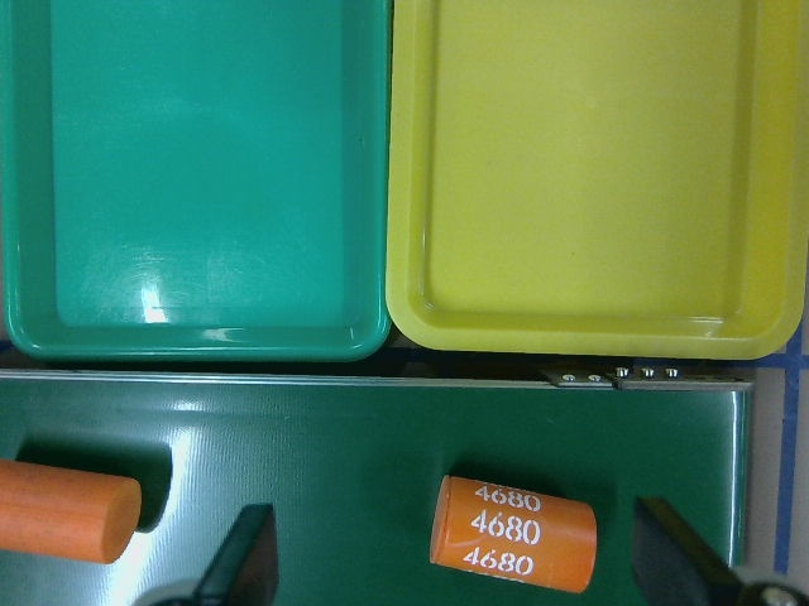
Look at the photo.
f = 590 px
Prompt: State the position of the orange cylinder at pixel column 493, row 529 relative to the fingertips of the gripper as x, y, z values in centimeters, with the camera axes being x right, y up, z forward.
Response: [3.4, -6.2, 15.0]

